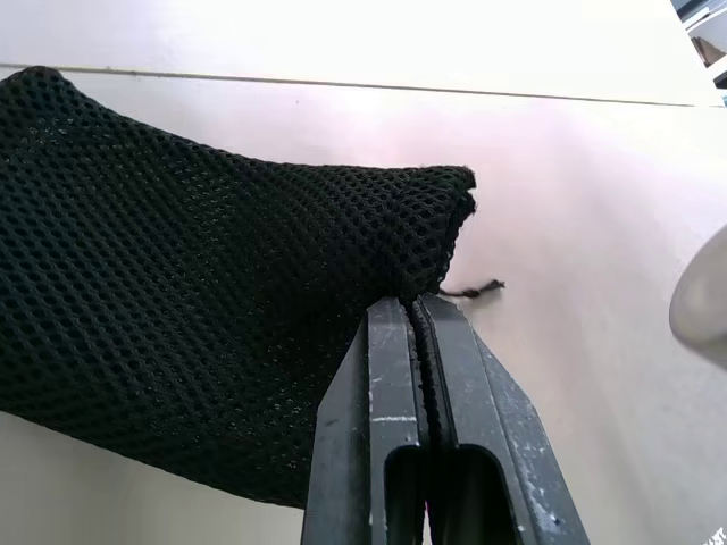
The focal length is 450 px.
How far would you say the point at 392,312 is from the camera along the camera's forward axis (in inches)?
3.17

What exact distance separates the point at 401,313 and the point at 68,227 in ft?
0.287

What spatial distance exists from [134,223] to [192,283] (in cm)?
2.4

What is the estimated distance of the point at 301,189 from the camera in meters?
0.121

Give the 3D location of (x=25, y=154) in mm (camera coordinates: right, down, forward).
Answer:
(-87, -31, 113)

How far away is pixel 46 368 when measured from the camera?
0.090m

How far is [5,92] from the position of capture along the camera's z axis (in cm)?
11.5

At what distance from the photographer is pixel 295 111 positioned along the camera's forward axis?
8.62 inches

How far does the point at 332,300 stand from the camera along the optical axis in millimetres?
105

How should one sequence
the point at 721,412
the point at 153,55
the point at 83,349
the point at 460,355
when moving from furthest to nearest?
the point at 721,412 > the point at 153,55 > the point at 83,349 > the point at 460,355

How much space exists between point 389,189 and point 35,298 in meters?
0.083

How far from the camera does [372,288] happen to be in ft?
0.332

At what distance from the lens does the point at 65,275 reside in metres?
0.102

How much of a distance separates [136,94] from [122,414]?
0.483 feet

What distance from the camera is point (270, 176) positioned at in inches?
5.02

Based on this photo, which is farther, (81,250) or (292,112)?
(292,112)

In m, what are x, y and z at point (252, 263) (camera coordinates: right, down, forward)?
(-0.029, -0.003, 0.114)

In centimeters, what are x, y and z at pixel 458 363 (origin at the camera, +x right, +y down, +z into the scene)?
(1.4, 1.3, 6.6)

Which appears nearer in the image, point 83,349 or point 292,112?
point 83,349

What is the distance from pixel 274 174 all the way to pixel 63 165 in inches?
2.18

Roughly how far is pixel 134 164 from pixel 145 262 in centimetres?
3.3

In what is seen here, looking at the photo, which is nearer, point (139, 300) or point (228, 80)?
point (139, 300)

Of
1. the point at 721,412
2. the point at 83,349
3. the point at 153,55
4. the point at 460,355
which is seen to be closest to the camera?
the point at 460,355
